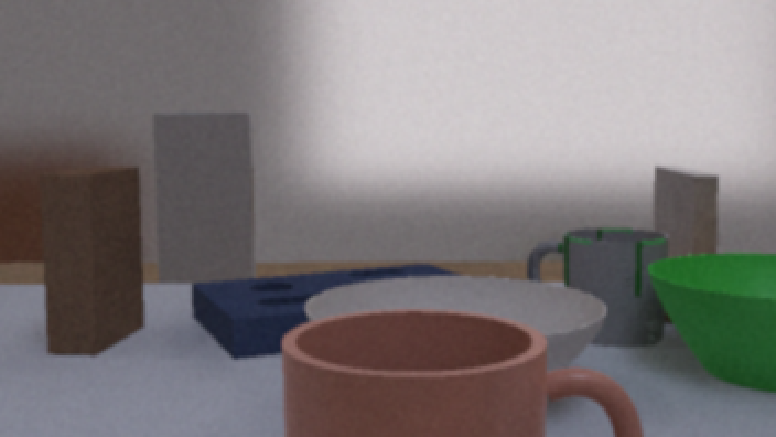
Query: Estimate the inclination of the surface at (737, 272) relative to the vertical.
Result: 24°
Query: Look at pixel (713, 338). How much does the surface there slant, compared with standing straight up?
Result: 31°
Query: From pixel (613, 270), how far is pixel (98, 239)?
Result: 35.6 cm
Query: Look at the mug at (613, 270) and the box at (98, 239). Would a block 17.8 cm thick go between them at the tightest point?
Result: Yes
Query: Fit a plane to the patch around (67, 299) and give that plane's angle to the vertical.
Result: 0°
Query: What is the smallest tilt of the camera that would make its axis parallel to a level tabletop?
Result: 7°
